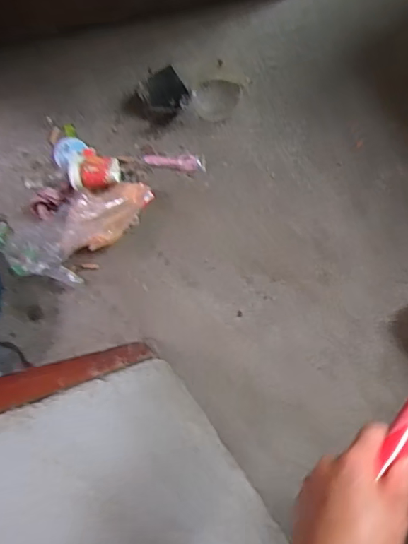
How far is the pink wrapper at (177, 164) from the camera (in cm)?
90.1
